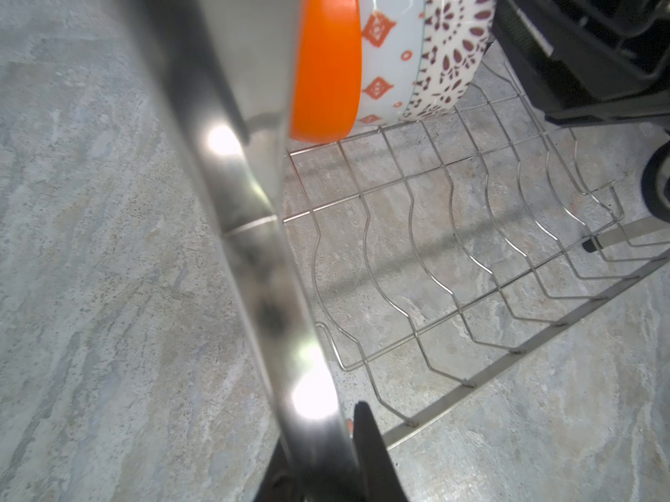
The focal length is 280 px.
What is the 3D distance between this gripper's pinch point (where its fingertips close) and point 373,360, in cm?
11.6

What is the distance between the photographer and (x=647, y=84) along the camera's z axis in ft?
0.358

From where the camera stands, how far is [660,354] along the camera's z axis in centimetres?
27.0

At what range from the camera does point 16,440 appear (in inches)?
5.66

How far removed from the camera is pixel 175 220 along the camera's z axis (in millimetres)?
195

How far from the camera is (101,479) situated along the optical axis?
0.148 m

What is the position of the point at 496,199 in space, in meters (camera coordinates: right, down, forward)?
(0.152, -0.045, 0.272)

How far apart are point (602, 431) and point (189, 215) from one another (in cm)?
36.2

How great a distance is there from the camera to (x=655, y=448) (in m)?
0.241

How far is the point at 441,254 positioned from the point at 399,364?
0.093 m

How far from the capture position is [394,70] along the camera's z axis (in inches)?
4.67

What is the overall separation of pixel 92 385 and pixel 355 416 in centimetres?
17.2

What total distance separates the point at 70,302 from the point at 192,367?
8.2 centimetres

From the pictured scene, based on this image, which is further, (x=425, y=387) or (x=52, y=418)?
(x=425, y=387)

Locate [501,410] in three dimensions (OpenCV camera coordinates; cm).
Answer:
(12.7, 11.4, 21.6)

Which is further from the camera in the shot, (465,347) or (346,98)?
(465,347)

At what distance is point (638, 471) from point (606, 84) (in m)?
0.290

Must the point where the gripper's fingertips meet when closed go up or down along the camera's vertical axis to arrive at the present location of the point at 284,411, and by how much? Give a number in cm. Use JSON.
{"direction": "up", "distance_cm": 2.5}

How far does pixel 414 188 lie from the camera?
0.830 ft

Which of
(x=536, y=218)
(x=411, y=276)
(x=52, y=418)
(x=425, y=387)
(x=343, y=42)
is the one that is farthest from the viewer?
(x=536, y=218)

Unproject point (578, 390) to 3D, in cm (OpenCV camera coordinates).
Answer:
(20.3, 10.9, 23.8)

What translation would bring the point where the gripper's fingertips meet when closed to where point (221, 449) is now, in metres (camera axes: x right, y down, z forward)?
(-0.065, 0.059, 0.073)

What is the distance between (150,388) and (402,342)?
0.552 ft

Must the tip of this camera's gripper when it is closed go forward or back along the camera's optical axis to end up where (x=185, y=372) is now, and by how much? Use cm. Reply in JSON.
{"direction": "forward", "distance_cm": 7.9}

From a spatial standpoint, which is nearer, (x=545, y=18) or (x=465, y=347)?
(x=545, y=18)

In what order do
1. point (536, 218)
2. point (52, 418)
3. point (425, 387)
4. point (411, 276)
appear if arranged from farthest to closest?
point (536, 218), point (411, 276), point (425, 387), point (52, 418)

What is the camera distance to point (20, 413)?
147 millimetres
